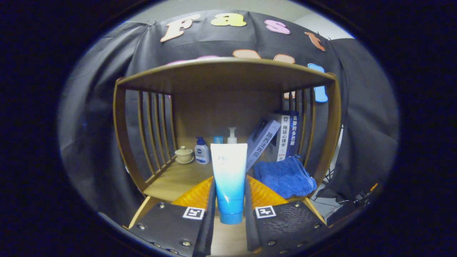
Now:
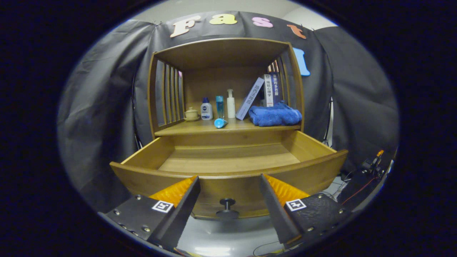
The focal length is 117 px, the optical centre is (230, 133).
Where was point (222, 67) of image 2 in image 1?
[224, 91]
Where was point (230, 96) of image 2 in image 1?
[231, 136]
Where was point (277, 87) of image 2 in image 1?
[295, 135]
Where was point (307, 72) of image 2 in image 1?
[325, 98]
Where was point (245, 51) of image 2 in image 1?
[261, 78]
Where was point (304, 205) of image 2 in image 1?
on the gripper
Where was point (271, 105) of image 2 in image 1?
[283, 157]
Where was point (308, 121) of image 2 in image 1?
[315, 155]
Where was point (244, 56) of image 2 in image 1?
[258, 83]
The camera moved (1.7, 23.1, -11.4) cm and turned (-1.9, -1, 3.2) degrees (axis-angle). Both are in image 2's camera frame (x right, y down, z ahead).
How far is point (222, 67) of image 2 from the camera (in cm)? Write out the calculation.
Match in image 1: (224, 91)
Lens distortion: too large to triangulate
Depth by eye: about 62.2 cm
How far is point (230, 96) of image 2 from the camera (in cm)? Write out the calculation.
Match in image 1: (231, 136)
Lens distortion: too large to triangulate
Depth by eye: about 62.8 cm
